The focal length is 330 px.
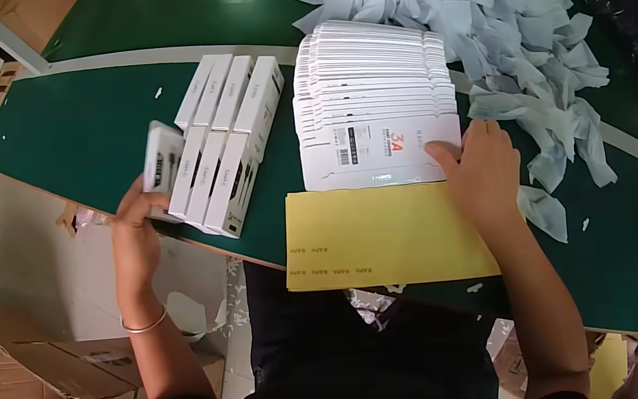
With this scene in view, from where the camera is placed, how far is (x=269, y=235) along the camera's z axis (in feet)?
1.336

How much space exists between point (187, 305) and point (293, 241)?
27.59 inches

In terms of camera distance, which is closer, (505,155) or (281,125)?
(505,155)

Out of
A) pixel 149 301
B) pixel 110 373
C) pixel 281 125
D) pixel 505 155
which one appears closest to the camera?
pixel 505 155

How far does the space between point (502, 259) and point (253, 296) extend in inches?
18.84

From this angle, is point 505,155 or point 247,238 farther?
point 247,238

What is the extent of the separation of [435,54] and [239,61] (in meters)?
0.270

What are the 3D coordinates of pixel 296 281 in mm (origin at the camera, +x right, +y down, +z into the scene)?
(-26, 99, 383)

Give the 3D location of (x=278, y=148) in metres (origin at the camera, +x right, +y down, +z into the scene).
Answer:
(-0.054, -0.070, 0.437)

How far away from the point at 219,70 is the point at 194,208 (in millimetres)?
202

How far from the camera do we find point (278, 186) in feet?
1.380

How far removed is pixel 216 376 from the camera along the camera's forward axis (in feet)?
3.219

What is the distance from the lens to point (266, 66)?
0.409 m

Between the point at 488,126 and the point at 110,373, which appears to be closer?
the point at 488,126

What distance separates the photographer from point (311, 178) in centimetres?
41.2

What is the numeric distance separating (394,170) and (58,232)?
1.738 m

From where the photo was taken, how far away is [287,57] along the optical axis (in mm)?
475

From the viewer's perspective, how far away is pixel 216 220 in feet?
1.174

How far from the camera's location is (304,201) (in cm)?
41.0

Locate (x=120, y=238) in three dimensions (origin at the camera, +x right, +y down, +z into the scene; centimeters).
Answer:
(-23.8, 4.7, 33.8)

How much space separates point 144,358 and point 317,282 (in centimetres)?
25.7

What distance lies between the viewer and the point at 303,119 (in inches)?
16.40

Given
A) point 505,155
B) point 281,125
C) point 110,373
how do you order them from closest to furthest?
point 505,155 → point 281,125 → point 110,373
